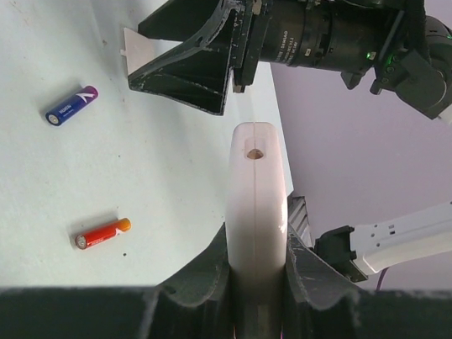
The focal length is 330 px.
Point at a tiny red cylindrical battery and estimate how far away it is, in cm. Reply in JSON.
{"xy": [91, 238], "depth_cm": 21.8}
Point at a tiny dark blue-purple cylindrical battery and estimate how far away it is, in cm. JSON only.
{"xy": [86, 96], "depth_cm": 22.8}
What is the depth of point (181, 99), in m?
0.277
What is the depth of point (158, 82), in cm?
26.7
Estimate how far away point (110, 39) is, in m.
0.269
